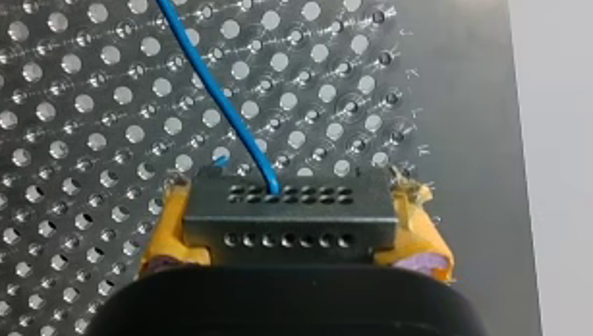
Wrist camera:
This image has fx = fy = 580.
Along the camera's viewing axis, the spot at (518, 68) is 11.7 inches out.
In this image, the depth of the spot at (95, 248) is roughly 12.4 inches.
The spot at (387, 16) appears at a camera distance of 11.0 inches.
